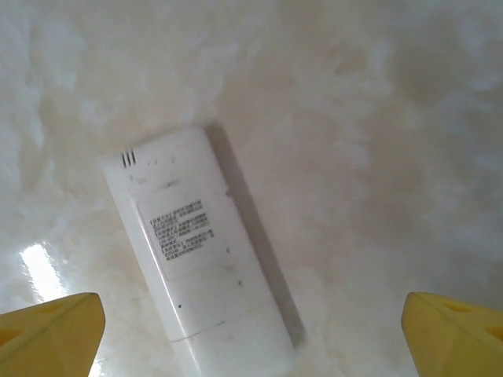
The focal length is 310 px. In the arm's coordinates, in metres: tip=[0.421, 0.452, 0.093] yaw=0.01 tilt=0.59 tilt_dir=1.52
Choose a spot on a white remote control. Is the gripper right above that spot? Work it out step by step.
White remote control: pixel (196, 251)
Spot straight below the gripper: (247, 282)
Error right in the image ≈ -0.024 m
Error up in the image ≈ 0.014 m
Image right, in the arm's axes = (cos(yaw), sin(yaw)) = (cos(0.01), sin(0.01)) = (1.000, 0.010)
Image up, in the arm's axes = (-sin(yaw), cos(yaw)) = (-0.010, 1.000)
Move = error right · image right + error up · image up = -0.024 · (1.000, 0.010) + 0.014 · (-0.010, 1.000) = (-0.024, 0.014) m
New position = tip + move = (0.421, 0.452) + (-0.024, 0.014) = (0.397, 0.466) m
Distance to move = √((-0.024)² + 0.014²) = 0.028 m
Lined up (within 0.02 m)? 0.028 ≥ 0.02, so no
